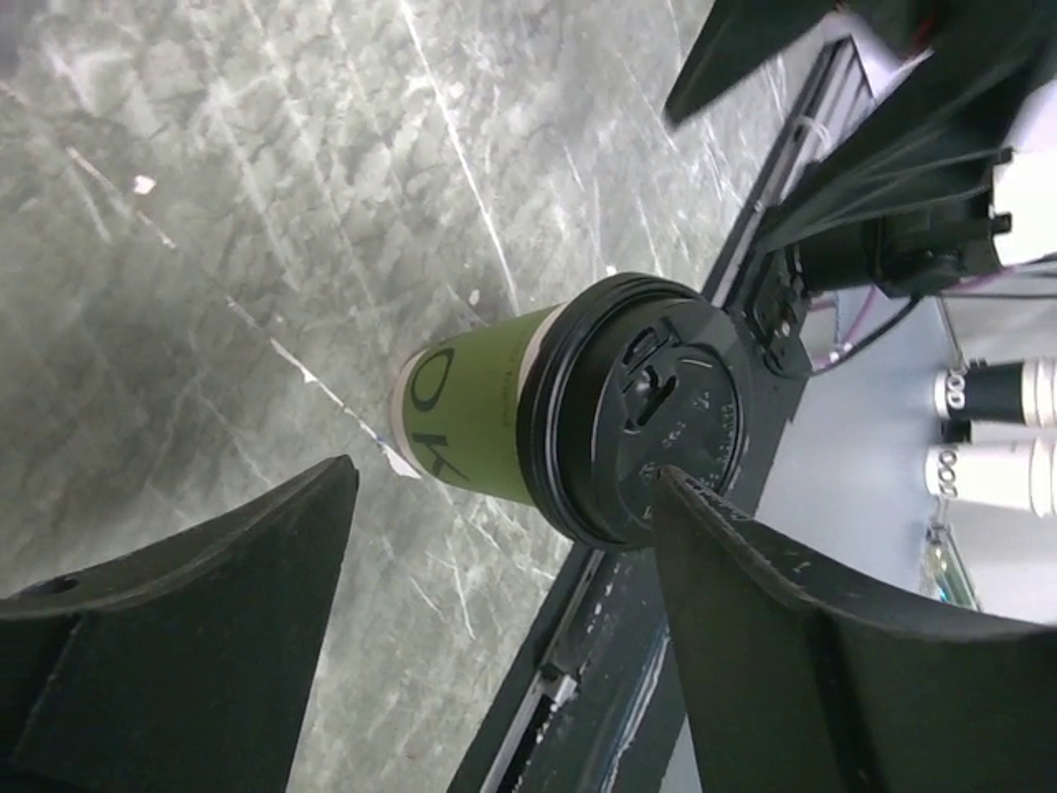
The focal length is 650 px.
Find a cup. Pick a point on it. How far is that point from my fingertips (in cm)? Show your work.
Where the fingertips would meet: at (500, 477), depth ≈ 14.9 cm
Cup: at (1011, 474), depth ≈ 72.4 cm
Ahead = object depth - fingertip depth = 72.4 - 14.9 = 57.5 cm
Right of the fingertips ≈ 55.6 cm
Down from the fingertips ≈ 6.7 cm
Straight-line distance = √(ahead² + right² + down²) = √(57.5² + 55.6² + 6.7²) = 80.3 cm
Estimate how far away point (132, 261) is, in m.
0.211
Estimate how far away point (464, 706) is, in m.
0.300
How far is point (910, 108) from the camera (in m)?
0.188
